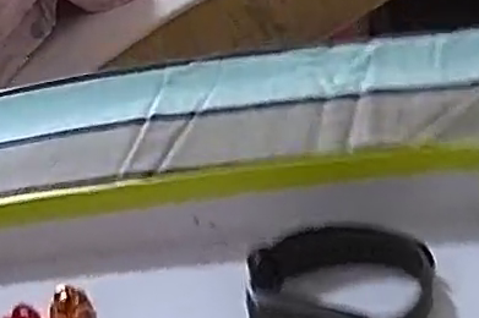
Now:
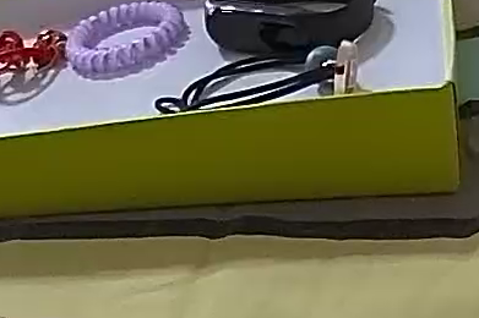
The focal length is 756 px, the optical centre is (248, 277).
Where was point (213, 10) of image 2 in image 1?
[255, 298]
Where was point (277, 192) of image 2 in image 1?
out of view
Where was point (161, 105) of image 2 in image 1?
out of view
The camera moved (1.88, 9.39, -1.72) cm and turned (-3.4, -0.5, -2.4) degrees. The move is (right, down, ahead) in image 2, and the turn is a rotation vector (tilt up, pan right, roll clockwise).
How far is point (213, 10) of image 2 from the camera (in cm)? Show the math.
Match in image 1: (255, 298)
Lens distortion: too large to triangulate
Estimated depth ~ 26.9 cm
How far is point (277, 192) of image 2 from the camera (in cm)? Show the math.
Match in image 1: out of view, so can't triangulate
Estimated depth ~ 21.0 cm
